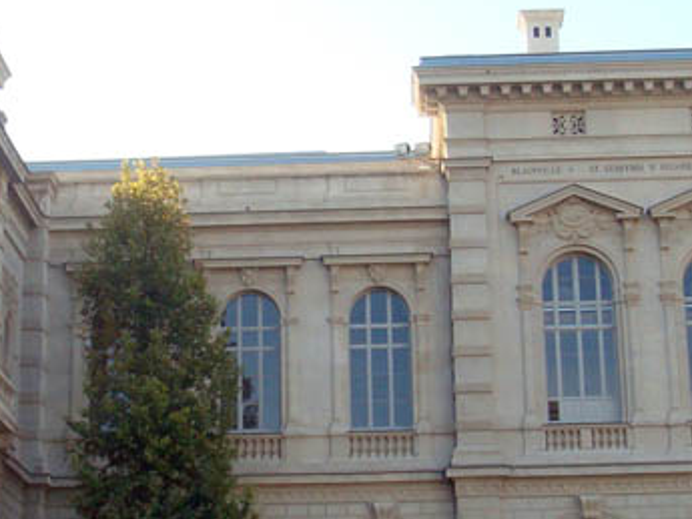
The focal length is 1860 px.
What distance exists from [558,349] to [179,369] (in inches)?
344

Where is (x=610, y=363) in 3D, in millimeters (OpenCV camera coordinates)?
(5616, 2219, 39988)

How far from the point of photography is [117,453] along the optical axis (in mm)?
35642

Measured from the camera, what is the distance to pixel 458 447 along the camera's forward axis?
39.1 metres

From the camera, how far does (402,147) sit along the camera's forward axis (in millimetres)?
44901

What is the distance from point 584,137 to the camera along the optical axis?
40768 mm

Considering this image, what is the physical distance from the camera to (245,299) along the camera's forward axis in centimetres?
4146

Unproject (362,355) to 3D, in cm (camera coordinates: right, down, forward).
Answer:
(35, 211, 4085)

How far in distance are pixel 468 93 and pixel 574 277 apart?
15.1 feet

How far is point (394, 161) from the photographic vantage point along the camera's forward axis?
4260cm

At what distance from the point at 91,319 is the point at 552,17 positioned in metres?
13.6

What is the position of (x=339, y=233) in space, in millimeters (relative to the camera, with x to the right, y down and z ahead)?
(-136, -575, 41225)

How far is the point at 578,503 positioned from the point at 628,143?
26.0 feet

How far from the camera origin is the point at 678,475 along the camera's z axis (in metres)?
38.8

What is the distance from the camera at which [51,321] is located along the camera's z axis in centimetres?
4106

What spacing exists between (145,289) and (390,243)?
6536mm

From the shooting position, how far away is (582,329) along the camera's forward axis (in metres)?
40.1

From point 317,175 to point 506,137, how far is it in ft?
14.4
